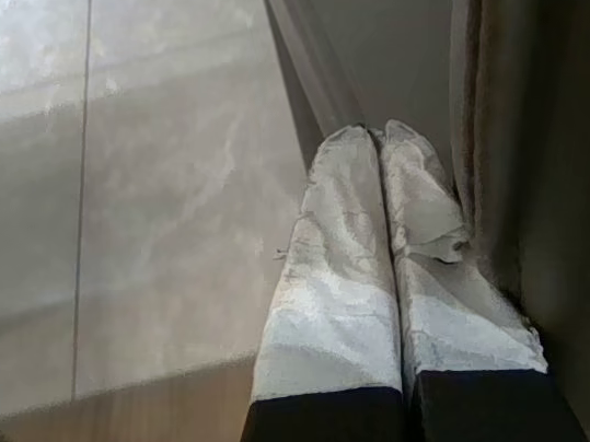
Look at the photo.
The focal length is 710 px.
Prompt: Let me know the depth of the spot at pixel (43, 380). (Unit: m) Tell me briefly.
Response: 0.819m, roughly.

Prompt: How far is the spot at pixel (58, 420) from where the picture was taken, in m? Answer in a sentence.
Response: I'd say 0.789m.

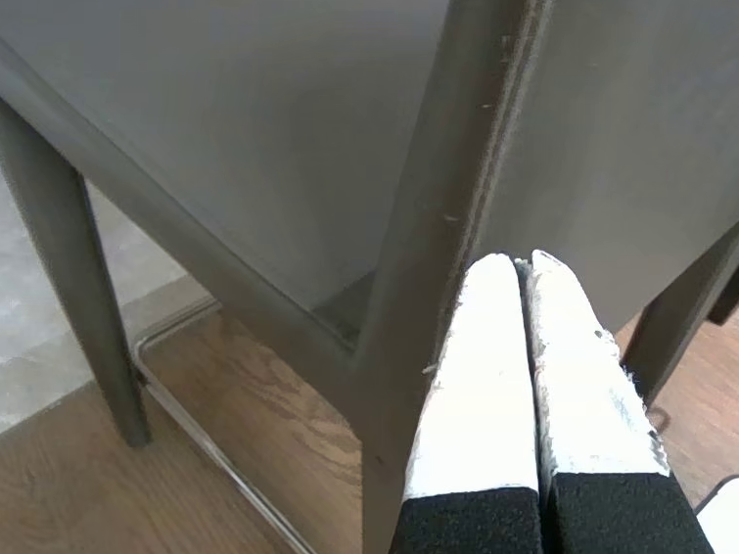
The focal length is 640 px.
Prompt: Let me know the depth of the spot at pixel (247, 221). (Unit: m) Tell me briefly.
Response: 0.269m, roughly.

Prompt: How far is the spot at pixel (177, 112) from where the picture was taken, in m? Answer in a sentence.
Response: I'd say 0.326m.

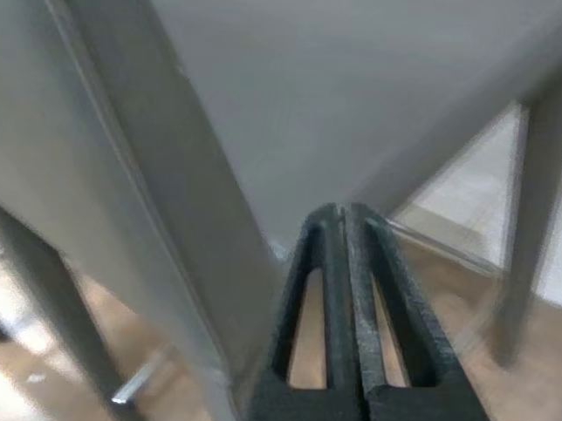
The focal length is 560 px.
Prompt: Let me know the depth of the spot at pixel (474, 251). (Unit: m) Tell me briefly.
Response: 0.925m, roughly.

Prompt: How far is the spot at pixel (479, 305) from where the picture was taken, in m? Answer in a sentence.
Response: I'd say 0.846m.

